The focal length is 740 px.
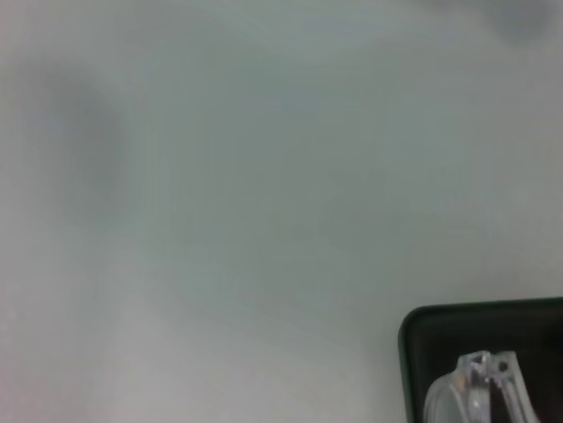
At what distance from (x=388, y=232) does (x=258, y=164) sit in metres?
0.053

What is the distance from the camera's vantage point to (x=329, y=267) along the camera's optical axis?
0.258m

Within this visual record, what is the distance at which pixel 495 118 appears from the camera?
27.6 cm

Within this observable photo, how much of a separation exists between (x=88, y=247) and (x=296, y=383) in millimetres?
87

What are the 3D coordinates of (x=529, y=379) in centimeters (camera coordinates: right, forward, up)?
(7.7, 23.3, -5.2)

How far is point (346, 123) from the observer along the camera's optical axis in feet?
0.906

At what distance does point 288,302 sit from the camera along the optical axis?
25.4cm

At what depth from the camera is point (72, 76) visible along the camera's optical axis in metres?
0.285

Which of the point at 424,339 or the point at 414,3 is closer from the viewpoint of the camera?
the point at 424,339

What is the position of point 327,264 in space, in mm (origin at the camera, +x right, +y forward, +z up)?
(16, 258, -18)

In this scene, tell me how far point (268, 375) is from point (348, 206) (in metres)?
0.065

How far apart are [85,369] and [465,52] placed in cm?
18.1

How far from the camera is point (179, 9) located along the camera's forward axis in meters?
0.295

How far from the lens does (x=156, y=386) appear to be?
0.806 ft

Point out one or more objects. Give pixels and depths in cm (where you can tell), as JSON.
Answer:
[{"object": "glasses", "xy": [484, 391]}, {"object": "case", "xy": [502, 323], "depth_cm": 24.1}]

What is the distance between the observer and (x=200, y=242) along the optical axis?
0.860ft
